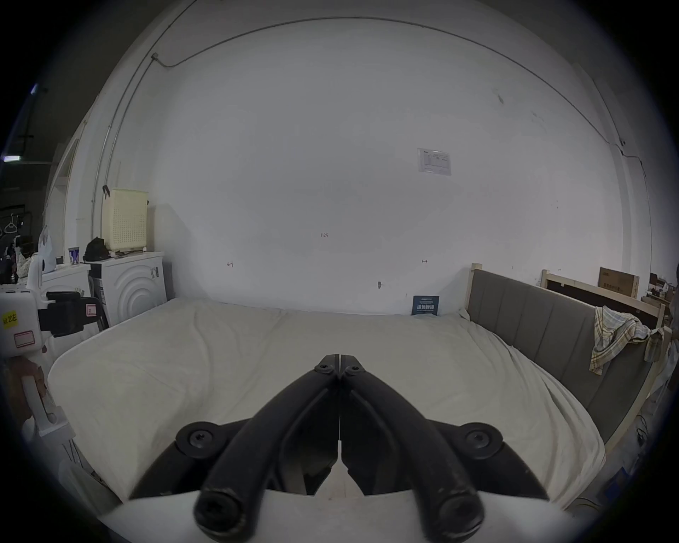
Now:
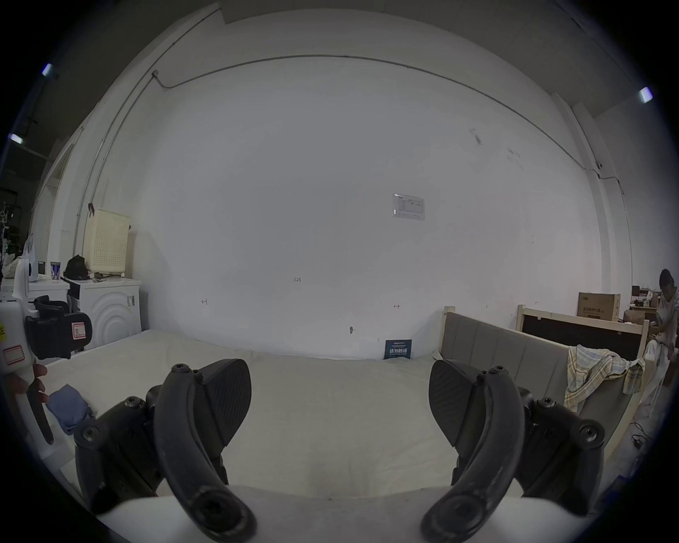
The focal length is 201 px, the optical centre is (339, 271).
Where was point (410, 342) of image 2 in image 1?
[437, 298]
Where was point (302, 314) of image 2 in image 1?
[330, 270]
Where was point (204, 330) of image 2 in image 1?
[231, 292]
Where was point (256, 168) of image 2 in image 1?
[275, 128]
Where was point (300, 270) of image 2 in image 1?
[327, 225]
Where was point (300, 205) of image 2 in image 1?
[323, 161]
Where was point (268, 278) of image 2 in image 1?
[294, 235]
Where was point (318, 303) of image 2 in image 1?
[346, 258]
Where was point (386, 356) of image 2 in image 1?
[414, 312]
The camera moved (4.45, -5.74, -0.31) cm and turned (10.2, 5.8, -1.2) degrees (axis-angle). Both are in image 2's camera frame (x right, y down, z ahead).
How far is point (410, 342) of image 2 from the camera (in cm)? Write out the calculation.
Same point in image 1: (437, 298)
Lens distortion: too large to triangulate
Depth by eye ≈ 119.0 cm
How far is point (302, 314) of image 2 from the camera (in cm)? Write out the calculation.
Same point in image 1: (330, 270)
Lens distortion: small
Corrected for the turn = (330, 270) rotated by (-10.2, -5.8, 1.2) degrees = (309, 306)
Parallax in y = 306 - 314 = -8 px, too small to triangulate
Depth by eye ≈ 116.5 cm
